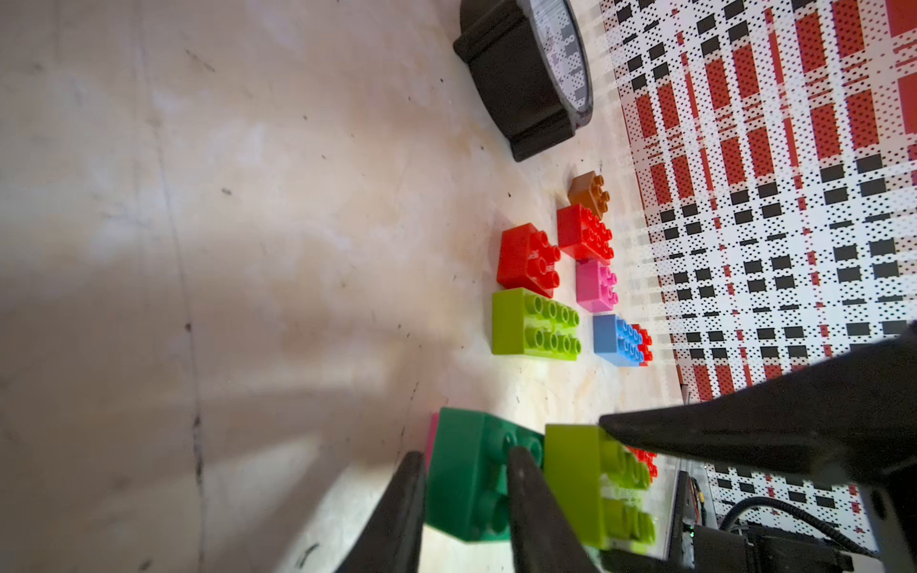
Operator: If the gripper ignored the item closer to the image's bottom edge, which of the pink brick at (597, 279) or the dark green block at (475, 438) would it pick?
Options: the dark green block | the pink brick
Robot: the pink brick
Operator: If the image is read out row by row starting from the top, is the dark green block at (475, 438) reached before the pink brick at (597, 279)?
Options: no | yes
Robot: no
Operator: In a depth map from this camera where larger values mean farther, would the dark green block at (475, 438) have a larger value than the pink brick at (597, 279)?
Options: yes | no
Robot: no
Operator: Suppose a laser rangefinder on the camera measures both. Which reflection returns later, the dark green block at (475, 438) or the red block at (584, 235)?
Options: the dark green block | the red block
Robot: the red block
